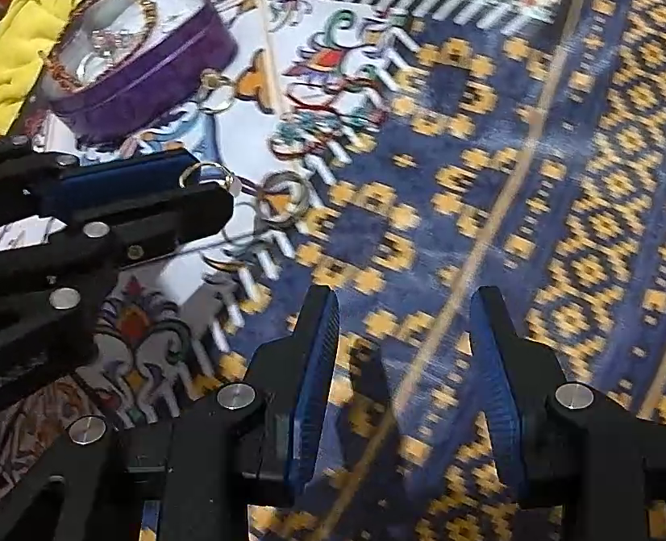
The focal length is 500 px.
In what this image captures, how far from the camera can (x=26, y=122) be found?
0.976ft

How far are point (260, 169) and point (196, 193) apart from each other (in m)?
0.047

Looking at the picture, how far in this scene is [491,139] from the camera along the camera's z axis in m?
0.173

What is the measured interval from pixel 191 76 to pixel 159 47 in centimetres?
2.3

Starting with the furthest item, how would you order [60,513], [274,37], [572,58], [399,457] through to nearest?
[274,37] > [572,58] > [399,457] > [60,513]

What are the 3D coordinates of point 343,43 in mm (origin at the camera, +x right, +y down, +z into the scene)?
(3, -102, 208)

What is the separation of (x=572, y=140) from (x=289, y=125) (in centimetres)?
11.2

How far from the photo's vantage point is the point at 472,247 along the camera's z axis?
6.14 inches

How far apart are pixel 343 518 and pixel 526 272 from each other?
94mm

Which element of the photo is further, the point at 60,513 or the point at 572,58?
the point at 572,58

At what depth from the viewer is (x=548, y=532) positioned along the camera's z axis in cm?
11.5

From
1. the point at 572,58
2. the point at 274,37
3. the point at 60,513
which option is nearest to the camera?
the point at 60,513

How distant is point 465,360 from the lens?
0.470ft

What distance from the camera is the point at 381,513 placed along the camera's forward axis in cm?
13.1

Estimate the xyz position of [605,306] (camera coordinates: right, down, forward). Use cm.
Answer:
(8.3, 1.4, 13.8)

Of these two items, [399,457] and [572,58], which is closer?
[399,457]

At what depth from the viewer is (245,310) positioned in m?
0.169

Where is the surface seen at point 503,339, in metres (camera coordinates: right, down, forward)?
(0.034, 0.015, 0.096)

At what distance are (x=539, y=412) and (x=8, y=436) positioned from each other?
203 mm

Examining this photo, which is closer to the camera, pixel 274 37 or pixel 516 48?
pixel 516 48

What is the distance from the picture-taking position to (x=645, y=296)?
13.4 cm

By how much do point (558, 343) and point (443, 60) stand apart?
118 mm

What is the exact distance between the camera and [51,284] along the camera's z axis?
0.113 meters
